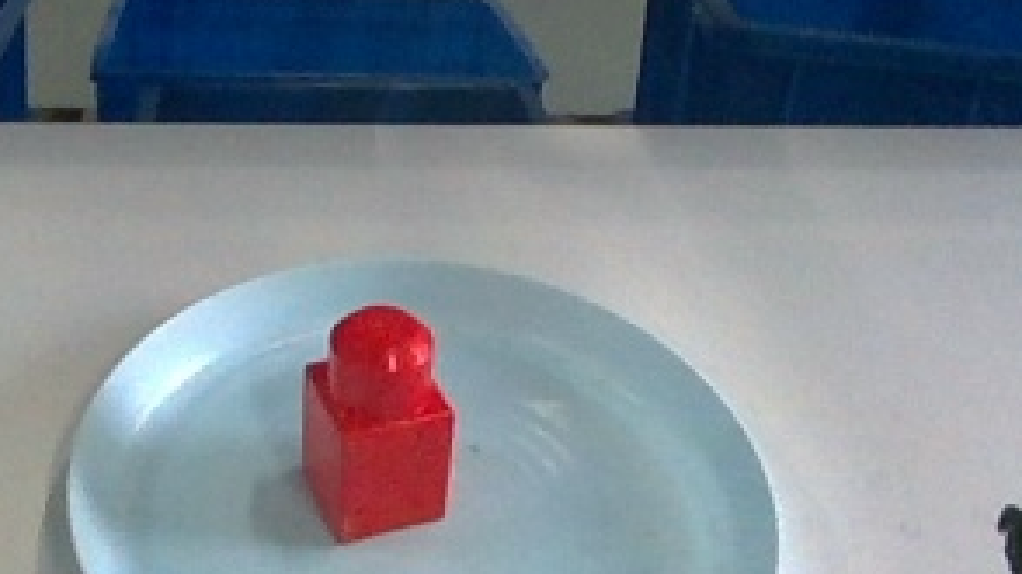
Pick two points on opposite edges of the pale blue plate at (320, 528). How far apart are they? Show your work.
Actual size ≈ 17.7 cm
Endpoints: (67, 528), (776, 528)
Size in pixels = 776 - 67 = 709 px
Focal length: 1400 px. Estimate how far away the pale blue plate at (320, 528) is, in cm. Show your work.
Distance from the camera = focal length × actual size / size in pixels = 1400 × 17.7 / 709 = 35.0 cm
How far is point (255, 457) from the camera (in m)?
0.384
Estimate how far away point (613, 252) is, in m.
0.488
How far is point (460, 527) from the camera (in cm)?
36.6
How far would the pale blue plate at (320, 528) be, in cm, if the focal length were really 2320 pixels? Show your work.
Distance from the camera = focal length × actual size / size in pixels = 2320 × 17.7 / 709 = 57.9 cm
